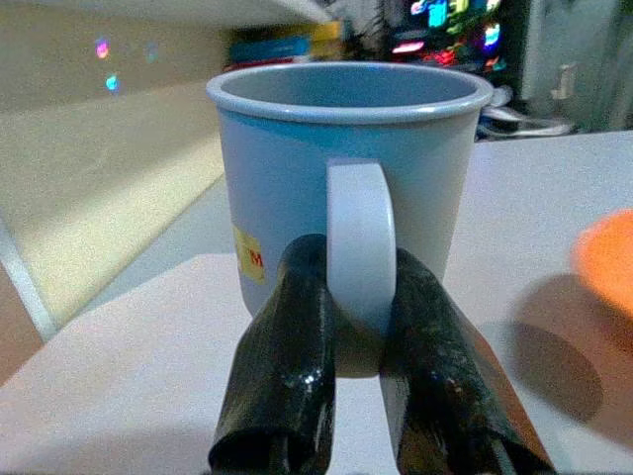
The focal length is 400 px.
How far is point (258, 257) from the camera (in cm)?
12.0
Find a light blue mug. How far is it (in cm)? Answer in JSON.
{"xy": [346, 168], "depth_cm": 8.4}
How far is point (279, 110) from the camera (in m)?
0.086
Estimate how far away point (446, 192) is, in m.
0.108
